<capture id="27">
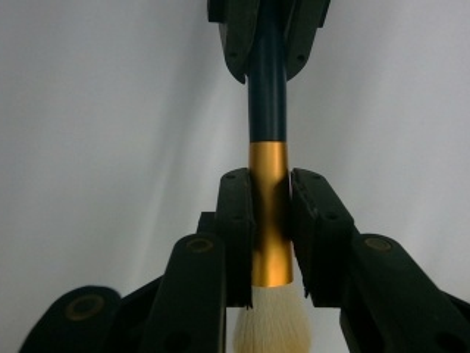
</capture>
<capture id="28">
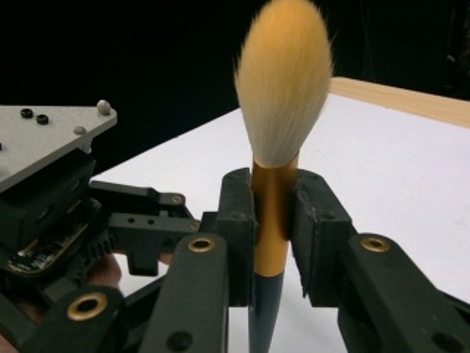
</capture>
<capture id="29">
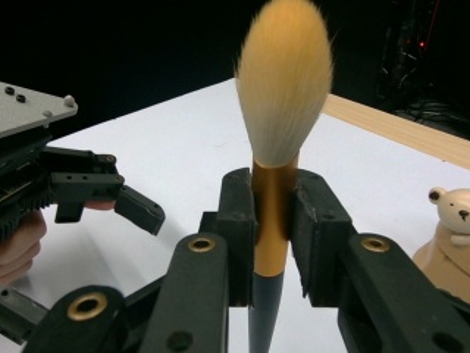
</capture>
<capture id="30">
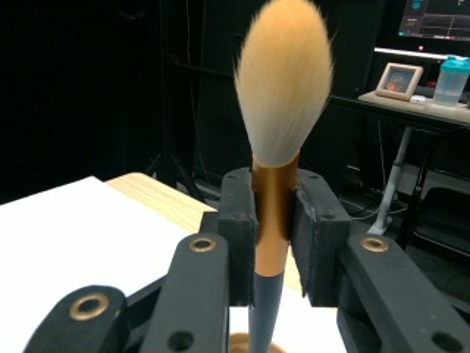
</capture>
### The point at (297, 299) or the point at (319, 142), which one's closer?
The point at (297, 299) is closer to the camera.

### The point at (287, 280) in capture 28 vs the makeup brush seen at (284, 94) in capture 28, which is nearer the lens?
That would be the makeup brush seen at (284, 94) in capture 28.

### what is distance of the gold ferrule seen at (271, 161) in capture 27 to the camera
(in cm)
The depth is 8.3 cm.

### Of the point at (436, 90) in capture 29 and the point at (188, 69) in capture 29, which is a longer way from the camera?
The point at (436, 90) in capture 29, by depth.

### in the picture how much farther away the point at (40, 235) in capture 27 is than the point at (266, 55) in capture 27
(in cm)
6.3 cm more distance.

